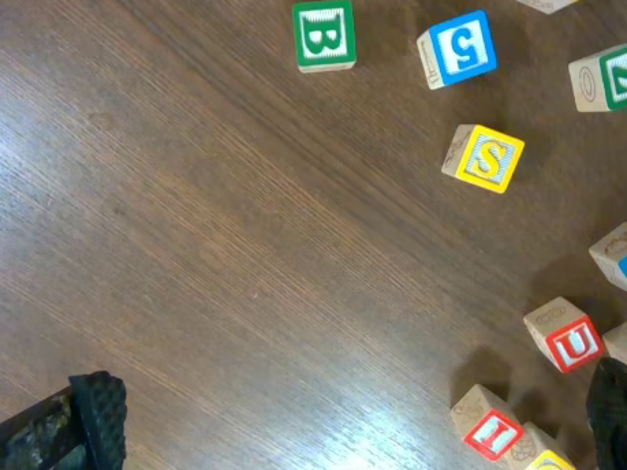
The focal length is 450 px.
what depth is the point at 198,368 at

Roughly 30.3 centimetres.

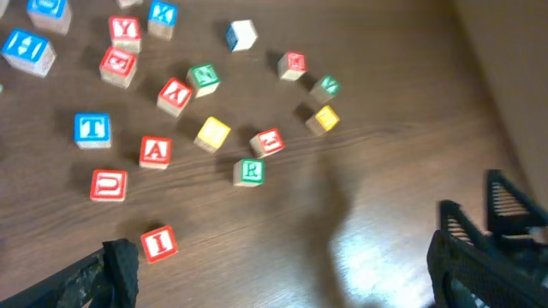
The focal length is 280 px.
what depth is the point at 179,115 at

Roughly 36.7 centimetres.

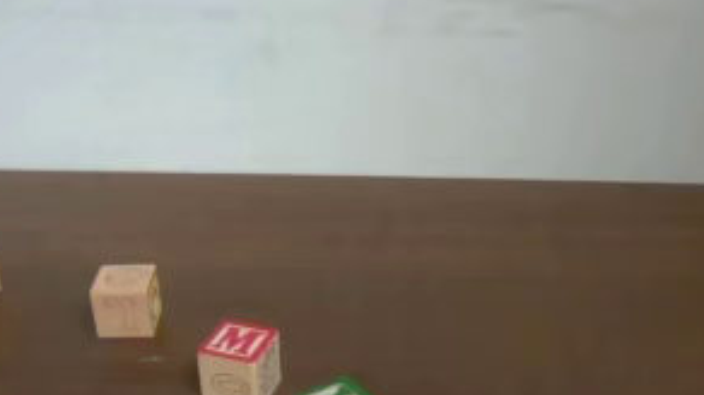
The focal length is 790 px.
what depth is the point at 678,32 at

Roughly 57.6 centimetres.

